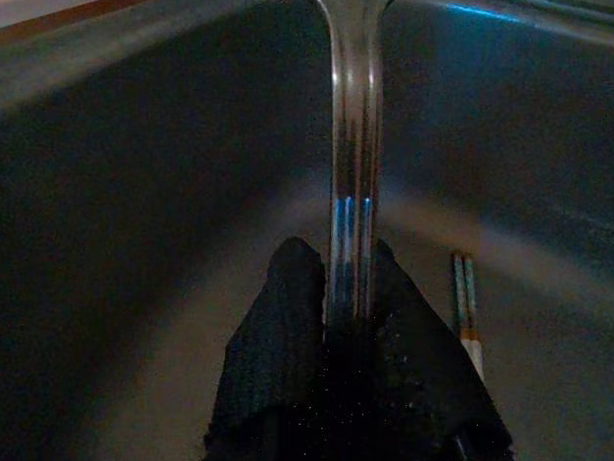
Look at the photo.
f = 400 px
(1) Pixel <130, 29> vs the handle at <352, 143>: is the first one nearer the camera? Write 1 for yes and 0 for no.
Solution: 0
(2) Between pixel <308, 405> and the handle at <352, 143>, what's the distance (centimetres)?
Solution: 4.3
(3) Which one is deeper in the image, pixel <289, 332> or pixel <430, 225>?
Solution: pixel <430, 225>
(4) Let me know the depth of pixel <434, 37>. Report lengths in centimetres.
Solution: 24.6
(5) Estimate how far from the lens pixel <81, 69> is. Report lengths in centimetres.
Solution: 14.7
